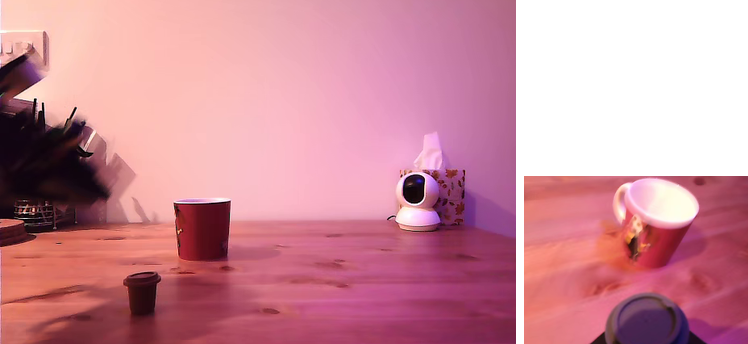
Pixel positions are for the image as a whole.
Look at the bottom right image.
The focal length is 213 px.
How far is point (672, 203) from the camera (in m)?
0.275
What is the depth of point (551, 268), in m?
0.249
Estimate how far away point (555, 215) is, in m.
0.307
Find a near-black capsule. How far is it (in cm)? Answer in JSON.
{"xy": [646, 329], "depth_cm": 8.5}
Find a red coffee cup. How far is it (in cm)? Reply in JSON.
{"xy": [657, 221], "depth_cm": 21.4}
